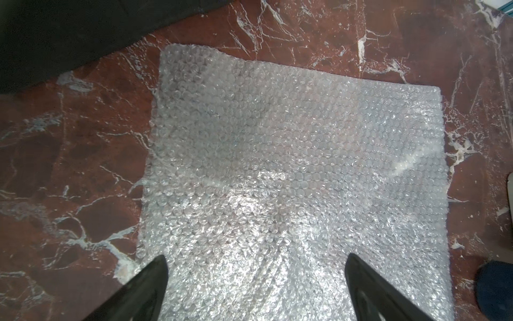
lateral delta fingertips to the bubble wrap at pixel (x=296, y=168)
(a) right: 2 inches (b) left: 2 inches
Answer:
(a)
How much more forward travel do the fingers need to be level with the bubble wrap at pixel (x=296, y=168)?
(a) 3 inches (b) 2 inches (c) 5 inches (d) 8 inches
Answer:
(c)
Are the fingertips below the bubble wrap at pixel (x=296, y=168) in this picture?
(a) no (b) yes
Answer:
(b)
